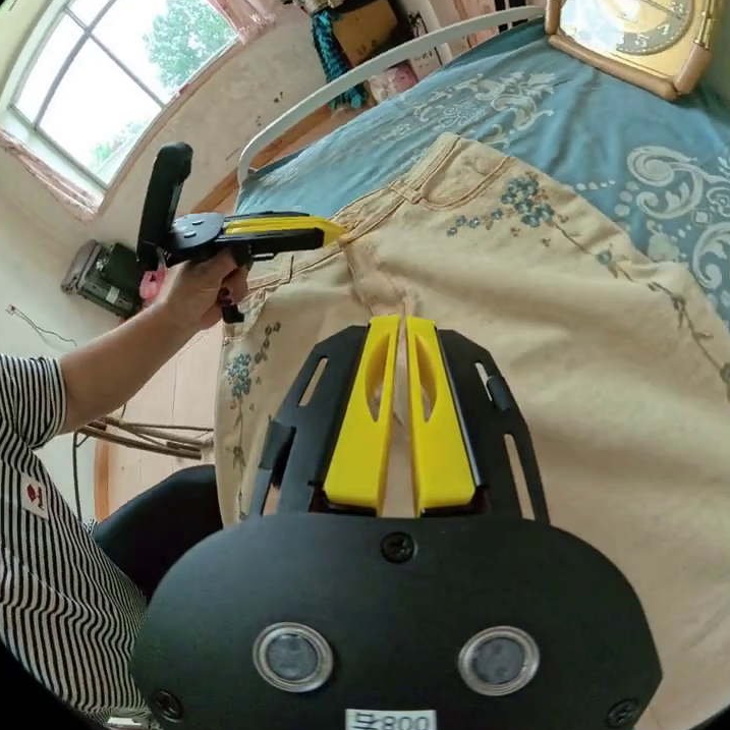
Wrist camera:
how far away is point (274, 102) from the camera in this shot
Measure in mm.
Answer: 1923 mm
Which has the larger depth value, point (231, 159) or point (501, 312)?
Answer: Point (231, 159)
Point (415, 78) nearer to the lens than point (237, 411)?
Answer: No
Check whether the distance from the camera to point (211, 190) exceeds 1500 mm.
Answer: Yes
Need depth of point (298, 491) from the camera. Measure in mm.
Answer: 65 mm
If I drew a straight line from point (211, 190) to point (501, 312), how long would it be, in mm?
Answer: 3510 mm
